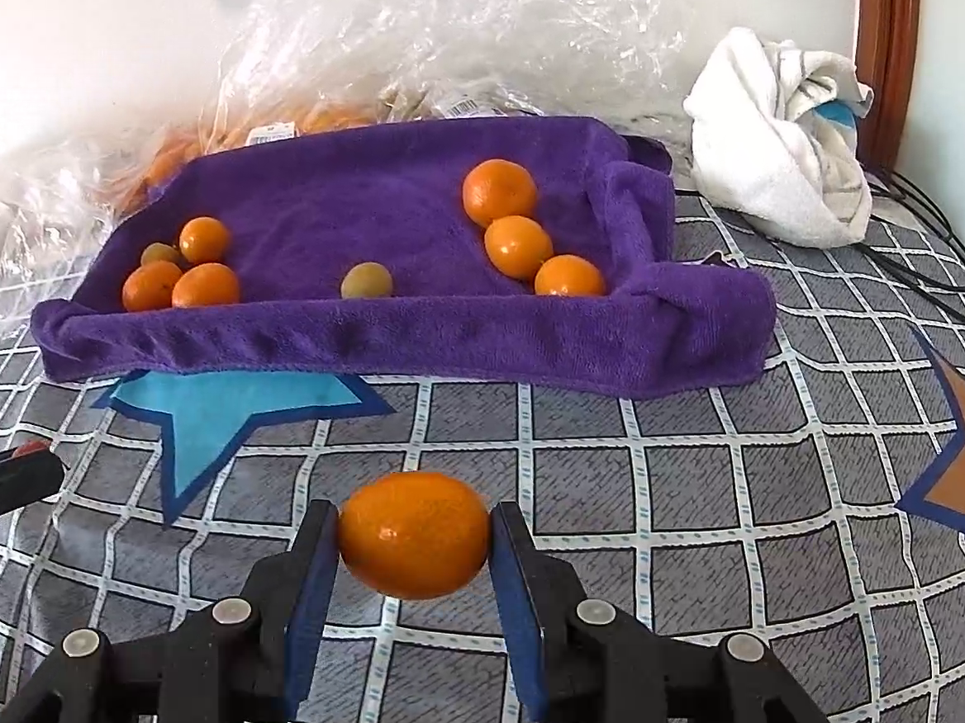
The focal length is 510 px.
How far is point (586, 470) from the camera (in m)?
0.178
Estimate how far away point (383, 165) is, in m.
0.351
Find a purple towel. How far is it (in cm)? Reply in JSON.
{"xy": [327, 203], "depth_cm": 33.7}
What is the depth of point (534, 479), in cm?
18.0
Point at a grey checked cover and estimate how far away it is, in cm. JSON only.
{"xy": [717, 512], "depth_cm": 15.8}
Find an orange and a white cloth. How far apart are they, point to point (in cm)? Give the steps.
Orange: at (414, 534), depth ~ 10.6 cm
White cloth: at (767, 158), depth ~ 21.9 cm
Gap across the image ~ 26.2 cm
Depth gap = 21.9 - 10.6 = 11.3 cm
Straight-line distance = sqrt(gap across the image**2 + depth gap**2) = sqrt(26.2**2 + 11.3**2) = 28.5 cm
